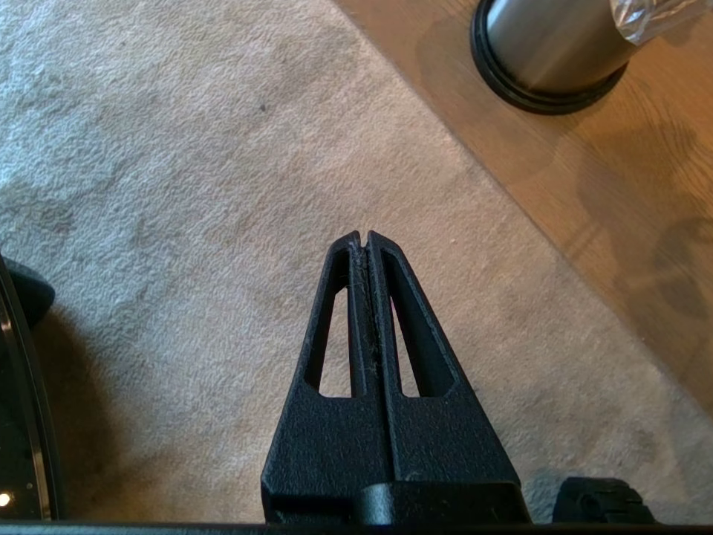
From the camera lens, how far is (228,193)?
0.68 metres

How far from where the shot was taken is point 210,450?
0.64m

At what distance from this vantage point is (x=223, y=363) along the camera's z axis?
0.65 meters

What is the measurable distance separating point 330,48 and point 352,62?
39 millimetres

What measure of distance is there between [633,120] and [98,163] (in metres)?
0.78

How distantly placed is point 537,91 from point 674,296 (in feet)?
1.14

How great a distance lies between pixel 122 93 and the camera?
686 mm

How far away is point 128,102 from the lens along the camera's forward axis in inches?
26.95

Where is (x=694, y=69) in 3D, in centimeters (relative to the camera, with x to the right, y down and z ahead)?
(49.9, -29.3, 75.7)

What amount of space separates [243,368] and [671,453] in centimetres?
59.3

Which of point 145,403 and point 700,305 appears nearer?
point 145,403

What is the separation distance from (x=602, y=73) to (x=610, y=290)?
0.965 ft

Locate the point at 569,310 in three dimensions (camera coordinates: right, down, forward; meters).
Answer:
(0.293, 0.061, 0.694)

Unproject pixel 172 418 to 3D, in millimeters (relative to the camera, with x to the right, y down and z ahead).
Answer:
(-251, 206, 638)

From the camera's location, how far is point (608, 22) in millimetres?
561

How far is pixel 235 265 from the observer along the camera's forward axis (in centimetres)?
66.7

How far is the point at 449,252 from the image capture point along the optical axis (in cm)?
69.2

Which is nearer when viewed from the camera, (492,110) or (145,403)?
(145,403)

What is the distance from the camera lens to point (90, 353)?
2.097 feet

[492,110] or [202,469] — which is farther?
[492,110]

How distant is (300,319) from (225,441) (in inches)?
7.63
